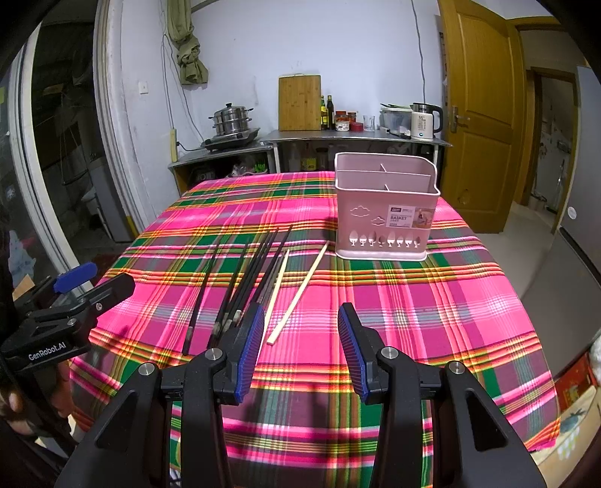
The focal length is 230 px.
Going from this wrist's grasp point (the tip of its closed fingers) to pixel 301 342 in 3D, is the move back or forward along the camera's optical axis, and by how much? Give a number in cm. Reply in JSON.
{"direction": "forward", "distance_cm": 10.8}

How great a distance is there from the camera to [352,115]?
1.460m

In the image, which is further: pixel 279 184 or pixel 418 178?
pixel 279 184

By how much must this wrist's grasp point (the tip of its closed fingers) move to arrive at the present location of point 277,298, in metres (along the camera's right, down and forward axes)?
(-0.030, 0.023, 0.165)

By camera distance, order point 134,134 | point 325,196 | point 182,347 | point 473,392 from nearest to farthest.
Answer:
1. point 473,392
2. point 182,347
3. point 325,196
4. point 134,134

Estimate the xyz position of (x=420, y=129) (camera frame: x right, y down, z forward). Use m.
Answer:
(0.725, -0.736, 1.104)

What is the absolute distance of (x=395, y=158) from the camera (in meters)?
0.332

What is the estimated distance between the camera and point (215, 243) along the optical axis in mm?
415

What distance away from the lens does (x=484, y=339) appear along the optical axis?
0.650 ft

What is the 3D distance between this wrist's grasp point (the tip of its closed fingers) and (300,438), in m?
0.128

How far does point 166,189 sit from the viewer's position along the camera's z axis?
4.418 ft

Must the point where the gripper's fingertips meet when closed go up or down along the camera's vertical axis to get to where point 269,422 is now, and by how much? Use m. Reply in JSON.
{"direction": "down", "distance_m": 0.118}

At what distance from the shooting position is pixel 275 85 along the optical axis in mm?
1405

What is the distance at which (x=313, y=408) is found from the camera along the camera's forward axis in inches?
6.97

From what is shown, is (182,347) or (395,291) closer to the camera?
(182,347)

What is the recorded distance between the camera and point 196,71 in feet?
4.062

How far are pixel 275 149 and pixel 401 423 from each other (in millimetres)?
1416

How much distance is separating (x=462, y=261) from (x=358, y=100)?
1.602 meters

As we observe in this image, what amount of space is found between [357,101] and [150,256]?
169.3 centimetres

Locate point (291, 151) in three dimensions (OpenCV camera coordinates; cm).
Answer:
(-5.6, -73.1, 155.6)

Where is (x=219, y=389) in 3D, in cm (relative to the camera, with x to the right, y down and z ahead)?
(-2.6, 4.4, 6.2)

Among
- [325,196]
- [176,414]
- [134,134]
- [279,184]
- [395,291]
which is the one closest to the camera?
[176,414]

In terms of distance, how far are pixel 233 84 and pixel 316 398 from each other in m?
1.963

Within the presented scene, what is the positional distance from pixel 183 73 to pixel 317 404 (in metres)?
2.050

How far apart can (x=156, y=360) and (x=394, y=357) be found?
273 mm

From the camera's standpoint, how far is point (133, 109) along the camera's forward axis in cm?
88.9

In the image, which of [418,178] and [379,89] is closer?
[418,178]
